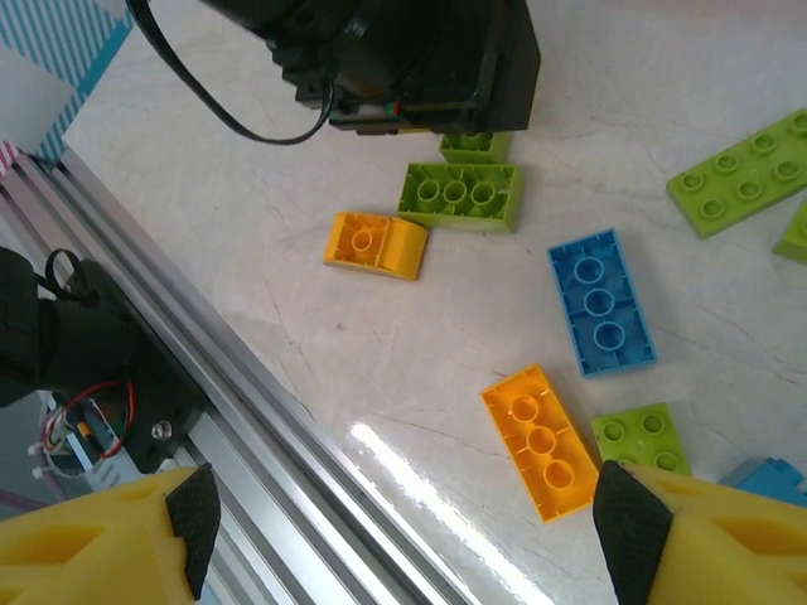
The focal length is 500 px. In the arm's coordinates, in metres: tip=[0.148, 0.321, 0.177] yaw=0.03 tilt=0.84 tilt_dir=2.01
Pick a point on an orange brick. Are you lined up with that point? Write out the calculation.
Orange brick: at (545, 441)
Going straight down, the gripper lands at: (538, 467)
Gap right in the picture ~ 0.004 m
Gap up in the picture ~ 0.011 m
Picture right, in the arm's axes = (cos(yaw), sin(yaw)) = (cos(0.03), sin(0.03)) = (1.000, 0.030)
Picture up, in the arm's axes = (-sin(yaw), cos(yaw)) = (-0.030, 1.000)
Move = gap right * picture right + gap up * picture up = 0.004 * (1.000, 0.030) + 0.011 * (-0.030, 1.000) = (0.004, 0.011) m
Goal = tip + move = (0.148, 0.321) + (0.004, 0.011) = (0.152, 0.332) m
Length of the move = sqrt(0.004**2 + 0.011**2) = 0.012 m
Lined up (within 0.02 m)? 0.012 < 0.02, so yes
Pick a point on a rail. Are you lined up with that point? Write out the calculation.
Rail: at (218, 407)
Going straight down, the gripper lands at: (538, 467)
Gap right in the picture ~ -0.214 m
Gap up in the picture ~ 0.037 m
Picture right, in the arm's axes = (cos(yaw), sin(yaw)) = (cos(0.03), sin(0.03)) = (1.000, 0.030)
Picture up, in the arm's axes = (-sin(yaw), cos(yaw)) = (-0.030, 1.000)
Move = gap right * picture right + gap up * picture up = -0.214 * (1.000, 0.030) + 0.037 * (-0.030, 1.000) = (-0.215, 0.031) m
Goal = tip + move = (0.148, 0.321) + (-0.215, 0.031) = (-0.067, 0.352) m
Length of the move = sqrt((-0.215)**2 + 0.031**2) = 0.217 m
Lined up (within 0.02 m)? 0.217 >= 0.02, so no
